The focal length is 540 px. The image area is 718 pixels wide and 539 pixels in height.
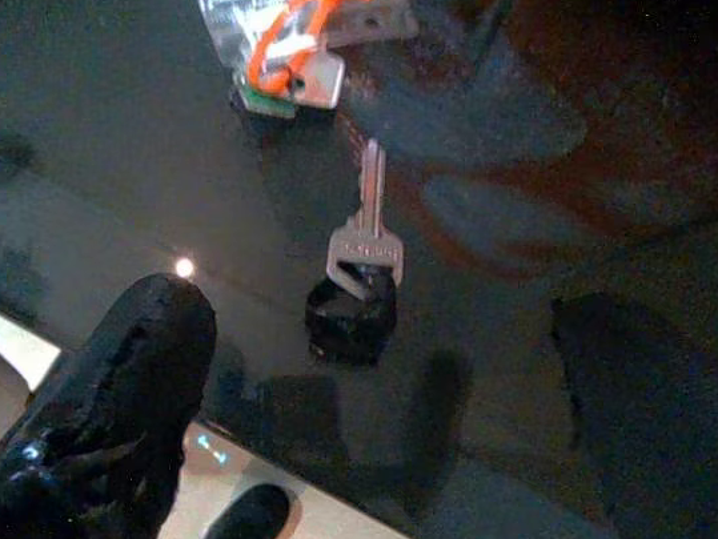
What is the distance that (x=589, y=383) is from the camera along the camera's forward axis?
88 mm

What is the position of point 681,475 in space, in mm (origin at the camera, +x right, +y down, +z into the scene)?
(41, 26, 69)

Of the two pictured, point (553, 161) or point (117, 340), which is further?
point (553, 161)

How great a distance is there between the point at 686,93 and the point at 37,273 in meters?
0.206

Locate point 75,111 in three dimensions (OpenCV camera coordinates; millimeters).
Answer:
(-84, -47, 156)

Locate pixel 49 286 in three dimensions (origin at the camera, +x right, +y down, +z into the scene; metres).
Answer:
(-0.085, 0.005, 0.146)

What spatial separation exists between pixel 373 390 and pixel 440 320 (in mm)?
27

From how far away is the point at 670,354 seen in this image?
7.4 centimetres

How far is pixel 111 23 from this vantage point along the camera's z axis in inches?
6.34

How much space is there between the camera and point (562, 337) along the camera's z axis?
97 millimetres

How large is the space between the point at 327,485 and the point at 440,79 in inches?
4.89

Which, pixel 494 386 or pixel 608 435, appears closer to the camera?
pixel 608 435

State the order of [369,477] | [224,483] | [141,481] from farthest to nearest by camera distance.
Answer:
1. [224,483]
2. [369,477]
3. [141,481]

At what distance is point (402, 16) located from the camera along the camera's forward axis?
0.162m

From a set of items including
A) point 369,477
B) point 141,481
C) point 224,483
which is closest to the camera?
point 141,481

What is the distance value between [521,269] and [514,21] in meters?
0.082

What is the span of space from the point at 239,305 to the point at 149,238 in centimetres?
3.2

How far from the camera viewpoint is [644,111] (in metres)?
0.174

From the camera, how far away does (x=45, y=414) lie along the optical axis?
0.207 feet

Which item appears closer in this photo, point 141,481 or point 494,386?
point 141,481

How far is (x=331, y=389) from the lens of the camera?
0.485ft

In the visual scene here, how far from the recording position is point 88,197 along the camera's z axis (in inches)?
6.00
